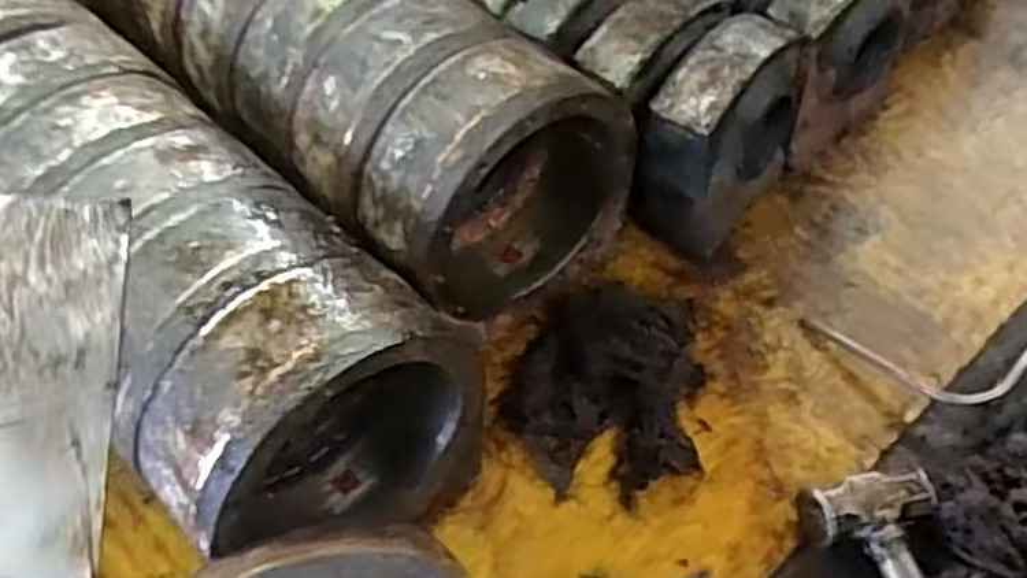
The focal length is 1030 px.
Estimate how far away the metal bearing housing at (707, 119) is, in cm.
96.8
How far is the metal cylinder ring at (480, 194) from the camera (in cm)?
87.1
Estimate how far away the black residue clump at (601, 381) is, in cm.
88.5
